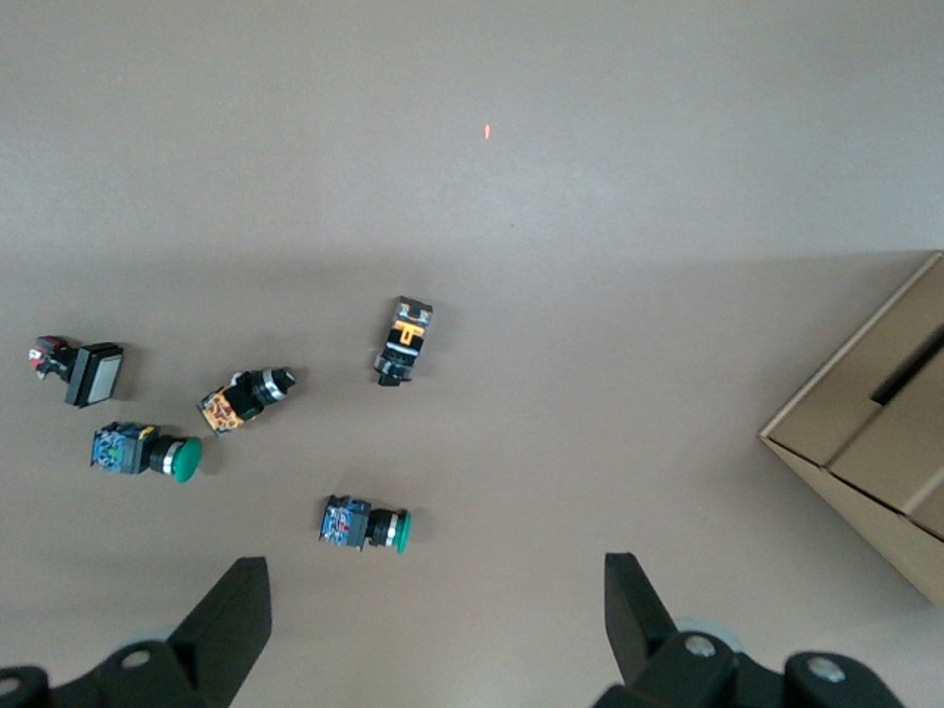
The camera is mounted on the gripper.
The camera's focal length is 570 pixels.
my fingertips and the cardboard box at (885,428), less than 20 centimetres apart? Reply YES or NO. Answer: NO
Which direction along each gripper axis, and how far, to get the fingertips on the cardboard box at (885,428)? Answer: right 34.2 centimetres / down 3.1 centimetres / forward 28.4 centimetres
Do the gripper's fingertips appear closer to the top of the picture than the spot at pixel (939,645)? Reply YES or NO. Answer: YES
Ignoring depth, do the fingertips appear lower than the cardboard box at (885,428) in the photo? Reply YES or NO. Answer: YES
